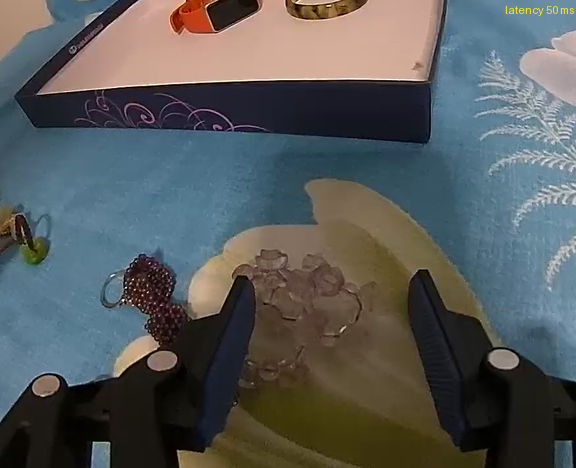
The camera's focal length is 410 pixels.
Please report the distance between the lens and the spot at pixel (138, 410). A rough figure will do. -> 7 cm.
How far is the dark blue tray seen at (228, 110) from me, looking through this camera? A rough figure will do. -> 18 cm.
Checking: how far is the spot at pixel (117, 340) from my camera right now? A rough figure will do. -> 15 cm.
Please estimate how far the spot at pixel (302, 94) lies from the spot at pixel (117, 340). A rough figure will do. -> 12 cm.
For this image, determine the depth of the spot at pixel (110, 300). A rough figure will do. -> 16 cm.
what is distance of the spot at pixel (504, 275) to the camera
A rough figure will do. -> 12 cm.
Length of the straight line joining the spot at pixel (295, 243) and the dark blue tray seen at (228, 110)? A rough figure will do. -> 8 cm.
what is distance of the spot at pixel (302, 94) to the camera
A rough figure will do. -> 16 cm.
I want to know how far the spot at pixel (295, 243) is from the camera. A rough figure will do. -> 15 cm.
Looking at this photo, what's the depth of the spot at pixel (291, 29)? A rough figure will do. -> 24 cm.
